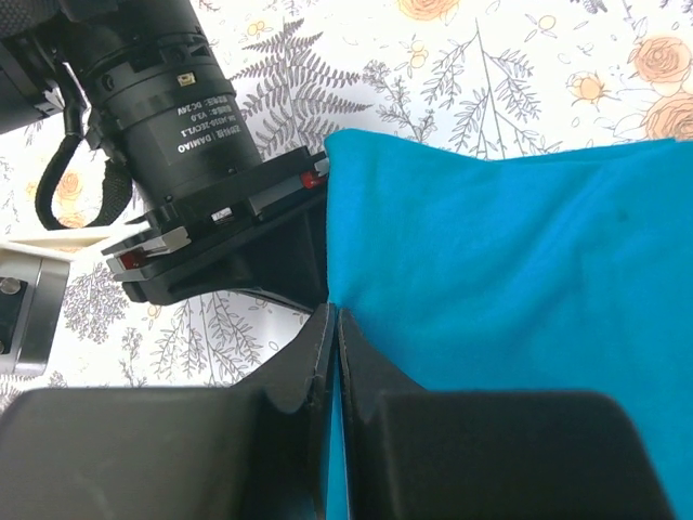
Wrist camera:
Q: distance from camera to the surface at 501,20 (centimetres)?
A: 25.7
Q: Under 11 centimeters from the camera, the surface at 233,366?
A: nope
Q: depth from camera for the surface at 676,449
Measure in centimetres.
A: 17.9
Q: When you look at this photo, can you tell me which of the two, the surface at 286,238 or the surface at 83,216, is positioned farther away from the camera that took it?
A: surface at 83,216
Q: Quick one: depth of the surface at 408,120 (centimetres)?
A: 26.5
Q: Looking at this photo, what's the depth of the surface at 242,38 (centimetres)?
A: 30.7
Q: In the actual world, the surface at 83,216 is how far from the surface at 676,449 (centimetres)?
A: 38.8
